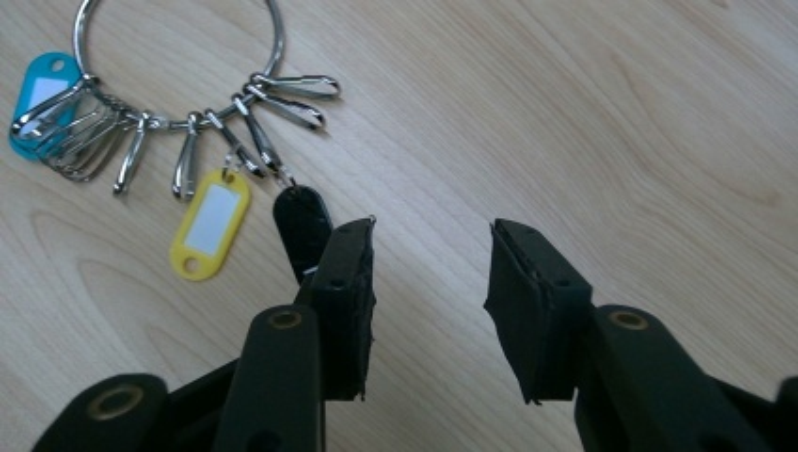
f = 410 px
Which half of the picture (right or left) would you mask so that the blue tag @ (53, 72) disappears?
Left.

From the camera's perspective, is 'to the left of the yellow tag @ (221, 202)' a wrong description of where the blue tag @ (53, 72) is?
No.

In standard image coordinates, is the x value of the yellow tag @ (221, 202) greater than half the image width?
No.

